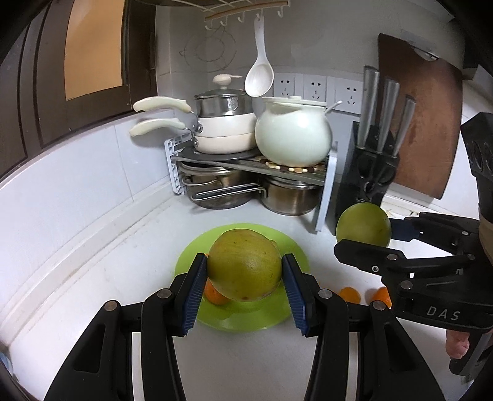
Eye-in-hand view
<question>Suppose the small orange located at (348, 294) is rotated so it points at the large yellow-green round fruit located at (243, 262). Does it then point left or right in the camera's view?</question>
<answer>left</answer>
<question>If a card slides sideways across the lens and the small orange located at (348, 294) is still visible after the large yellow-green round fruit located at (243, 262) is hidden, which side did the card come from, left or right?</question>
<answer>left</answer>
